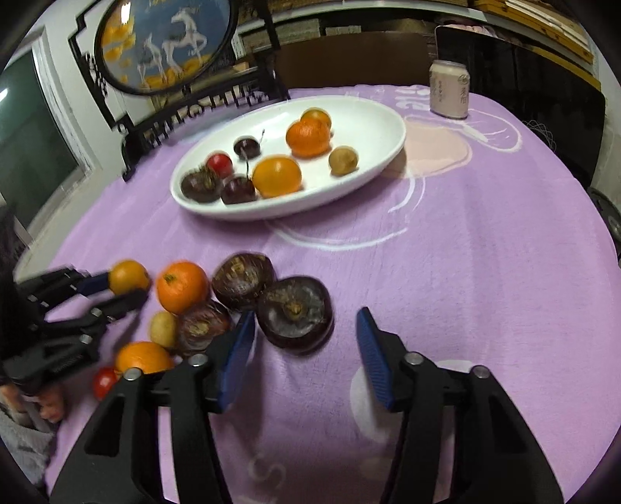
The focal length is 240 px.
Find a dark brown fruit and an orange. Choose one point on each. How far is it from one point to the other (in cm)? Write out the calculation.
Dark brown fruit: pixel (244, 275), depth ≈ 13.6 cm
Orange: pixel (276, 175), depth ≈ 16.9 cm
Offset across the image ≈ 7.2 cm
Depth offset = 16.9 − 13.6 = 3.3 cm
Total distance = √(offset across the image² + depth offset²) = √(7.2² + 3.3²) = 7.9 cm
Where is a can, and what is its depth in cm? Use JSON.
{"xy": [449, 79], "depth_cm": 22.5}
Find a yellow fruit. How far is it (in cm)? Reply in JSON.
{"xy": [162, 329], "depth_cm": 12.4}
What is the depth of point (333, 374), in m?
0.109
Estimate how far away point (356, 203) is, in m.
0.184
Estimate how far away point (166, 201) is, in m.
0.261
